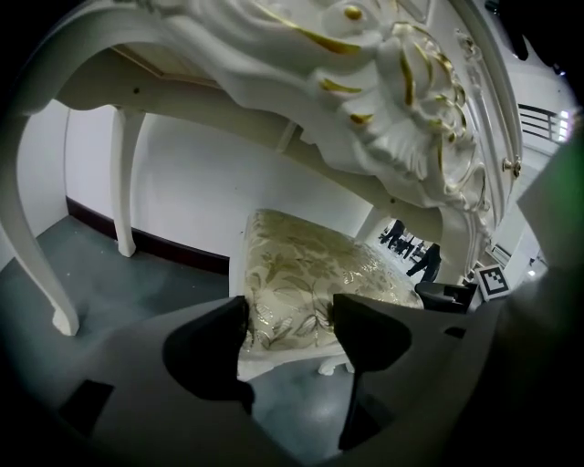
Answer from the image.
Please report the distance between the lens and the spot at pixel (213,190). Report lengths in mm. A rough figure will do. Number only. 405
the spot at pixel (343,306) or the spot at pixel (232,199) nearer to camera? spot at pixel (343,306)
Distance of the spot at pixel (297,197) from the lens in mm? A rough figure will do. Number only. 489
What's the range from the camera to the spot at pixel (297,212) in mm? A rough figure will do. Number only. 521
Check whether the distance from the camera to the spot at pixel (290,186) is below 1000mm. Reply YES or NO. YES
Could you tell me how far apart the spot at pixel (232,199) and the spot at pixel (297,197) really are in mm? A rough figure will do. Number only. 226
